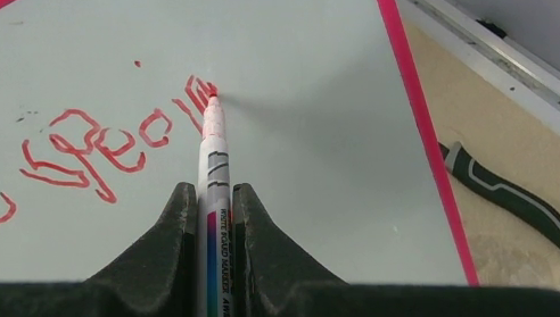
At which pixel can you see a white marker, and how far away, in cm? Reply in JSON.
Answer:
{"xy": [213, 170], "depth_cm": 14.3}

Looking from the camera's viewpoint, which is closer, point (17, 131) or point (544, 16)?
point (17, 131)

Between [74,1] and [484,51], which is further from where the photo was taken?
[484,51]

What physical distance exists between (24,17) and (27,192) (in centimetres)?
8.7

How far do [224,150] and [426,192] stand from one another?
0.122m

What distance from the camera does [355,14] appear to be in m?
0.179

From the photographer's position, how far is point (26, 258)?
244 millimetres

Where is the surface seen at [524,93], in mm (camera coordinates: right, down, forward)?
(174, -47, 375)

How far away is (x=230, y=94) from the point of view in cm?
19.5

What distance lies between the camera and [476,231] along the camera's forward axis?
0.346 metres

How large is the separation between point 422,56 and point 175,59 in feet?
0.893

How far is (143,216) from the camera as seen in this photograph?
0.764 ft

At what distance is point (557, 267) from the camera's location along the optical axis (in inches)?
12.88

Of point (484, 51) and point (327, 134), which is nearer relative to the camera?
point (327, 134)

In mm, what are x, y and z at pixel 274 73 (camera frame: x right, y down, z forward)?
(-3, -33, 191)

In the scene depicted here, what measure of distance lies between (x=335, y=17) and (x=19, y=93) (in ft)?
0.412

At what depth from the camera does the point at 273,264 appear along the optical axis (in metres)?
0.093

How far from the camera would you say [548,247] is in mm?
333
